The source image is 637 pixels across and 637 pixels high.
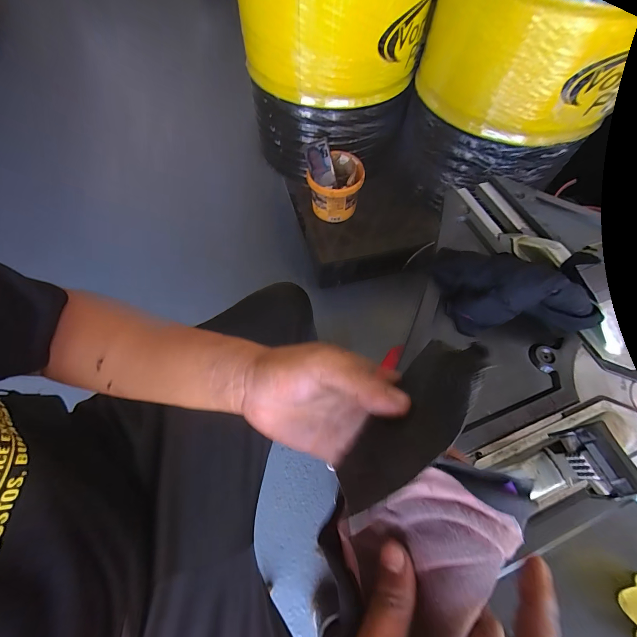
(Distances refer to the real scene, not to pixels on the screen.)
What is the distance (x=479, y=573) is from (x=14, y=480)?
0.279 metres

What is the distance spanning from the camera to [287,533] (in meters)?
0.793

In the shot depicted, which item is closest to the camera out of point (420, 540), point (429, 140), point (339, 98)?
point (420, 540)

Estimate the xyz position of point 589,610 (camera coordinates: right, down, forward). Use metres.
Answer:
(0.224, 0.242, 0.251)

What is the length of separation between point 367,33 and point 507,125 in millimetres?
453

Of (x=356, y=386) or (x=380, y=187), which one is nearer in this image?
(x=356, y=386)

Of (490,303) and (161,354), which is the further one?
(490,303)

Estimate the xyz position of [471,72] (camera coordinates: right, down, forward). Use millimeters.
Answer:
(464, -748, 920)

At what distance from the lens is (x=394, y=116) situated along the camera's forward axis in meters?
1.008

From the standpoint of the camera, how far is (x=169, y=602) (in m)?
0.314

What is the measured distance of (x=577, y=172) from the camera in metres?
1.009

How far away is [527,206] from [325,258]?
2.105ft

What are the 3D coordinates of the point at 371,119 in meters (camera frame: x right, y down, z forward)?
(0.171, -0.640, 0.975)

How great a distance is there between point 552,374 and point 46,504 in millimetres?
473

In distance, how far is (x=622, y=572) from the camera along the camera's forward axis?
26.3cm

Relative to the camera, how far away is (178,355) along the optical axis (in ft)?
0.850

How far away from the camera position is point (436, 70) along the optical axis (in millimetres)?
940

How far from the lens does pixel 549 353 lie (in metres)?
0.345

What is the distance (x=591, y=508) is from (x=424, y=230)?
908 mm

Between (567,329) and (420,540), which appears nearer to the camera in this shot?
(420,540)

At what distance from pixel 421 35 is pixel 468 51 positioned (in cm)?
14.6

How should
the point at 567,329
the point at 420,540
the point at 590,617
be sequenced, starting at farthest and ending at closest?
the point at 567,329, the point at 590,617, the point at 420,540

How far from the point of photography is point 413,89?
3.318 feet
